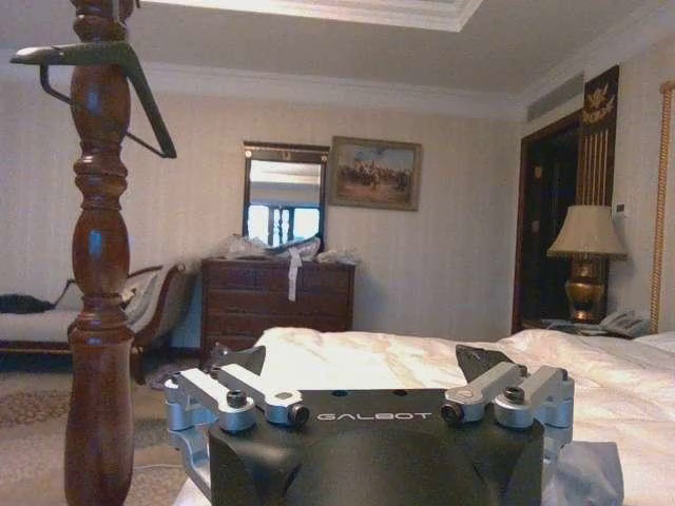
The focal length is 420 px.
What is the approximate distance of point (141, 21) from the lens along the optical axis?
2.900m

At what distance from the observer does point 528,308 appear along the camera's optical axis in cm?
369.7

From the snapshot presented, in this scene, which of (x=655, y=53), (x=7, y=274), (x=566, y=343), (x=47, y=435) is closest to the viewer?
(x=566, y=343)

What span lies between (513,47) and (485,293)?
2051 mm

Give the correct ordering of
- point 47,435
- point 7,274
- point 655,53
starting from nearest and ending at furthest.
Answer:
point 47,435
point 655,53
point 7,274

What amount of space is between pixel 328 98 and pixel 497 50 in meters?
1.420

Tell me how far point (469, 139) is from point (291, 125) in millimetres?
1639

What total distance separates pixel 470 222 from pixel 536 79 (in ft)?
4.352

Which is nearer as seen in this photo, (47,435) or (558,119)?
(47,435)

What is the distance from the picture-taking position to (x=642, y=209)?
243.0cm

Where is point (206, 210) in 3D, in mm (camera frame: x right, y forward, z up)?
(-1151, 3590, 416)

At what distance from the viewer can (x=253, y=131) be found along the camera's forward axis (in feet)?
11.903

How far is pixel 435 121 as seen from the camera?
3805 mm

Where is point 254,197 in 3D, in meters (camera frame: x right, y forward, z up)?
(-0.733, 3.598, 0.526)

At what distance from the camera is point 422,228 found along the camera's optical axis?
379.4cm

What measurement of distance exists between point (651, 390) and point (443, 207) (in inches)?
112.47

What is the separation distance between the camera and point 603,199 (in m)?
2.741

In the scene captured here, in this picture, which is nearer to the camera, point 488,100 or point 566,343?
point 566,343

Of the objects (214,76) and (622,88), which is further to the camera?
(214,76)

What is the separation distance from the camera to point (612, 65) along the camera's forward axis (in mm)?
2742

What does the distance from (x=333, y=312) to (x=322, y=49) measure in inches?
79.70

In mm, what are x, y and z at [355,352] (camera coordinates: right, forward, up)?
(58, 1476, -334)

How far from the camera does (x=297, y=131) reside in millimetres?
3668
